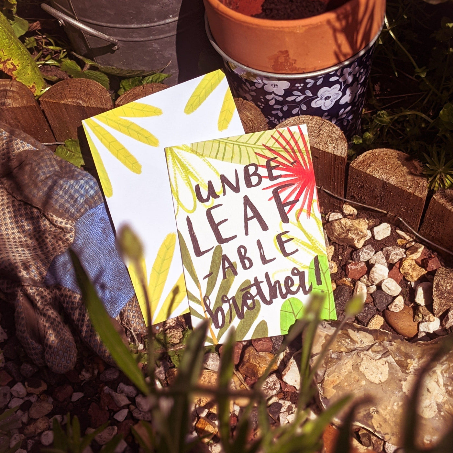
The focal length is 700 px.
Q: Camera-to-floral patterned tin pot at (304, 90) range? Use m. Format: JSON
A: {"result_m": 0.498}
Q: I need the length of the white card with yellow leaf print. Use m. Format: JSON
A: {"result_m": 0.170}
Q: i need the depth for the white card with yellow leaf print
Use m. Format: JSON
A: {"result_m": 0.514}
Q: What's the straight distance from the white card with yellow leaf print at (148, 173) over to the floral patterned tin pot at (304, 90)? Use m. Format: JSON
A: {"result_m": 0.129}
